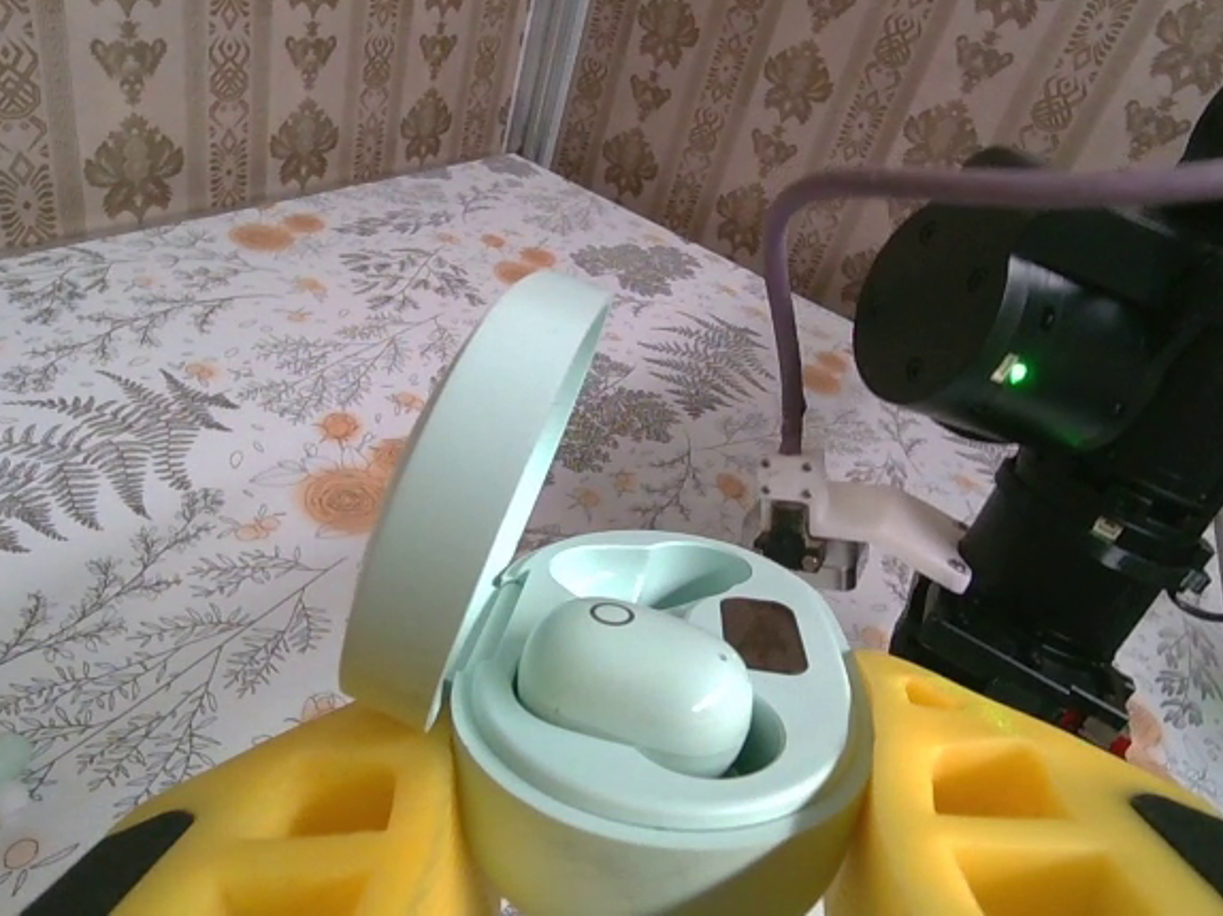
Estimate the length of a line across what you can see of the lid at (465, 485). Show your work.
Physical span ~ 4.3 cm
Endpoints: (372, 706), (556, 272)
Span in the image = sqrt((556 - 372)**2 + (706 - 272)**2) = 471 px
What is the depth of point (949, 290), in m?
0.209
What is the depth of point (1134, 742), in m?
0.410
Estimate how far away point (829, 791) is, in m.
0.067
